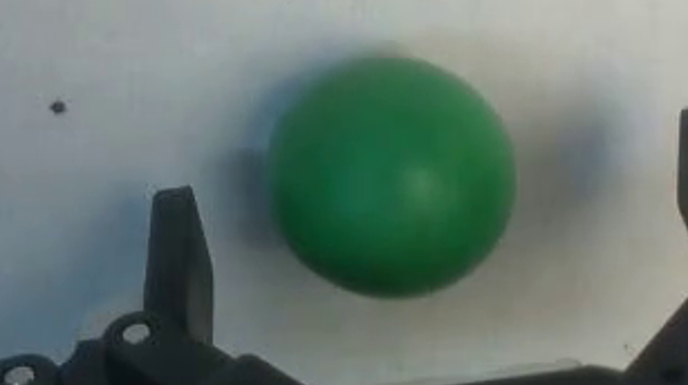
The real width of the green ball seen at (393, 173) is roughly 44 millimeters.
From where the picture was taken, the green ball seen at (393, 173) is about 226 millimeters away.
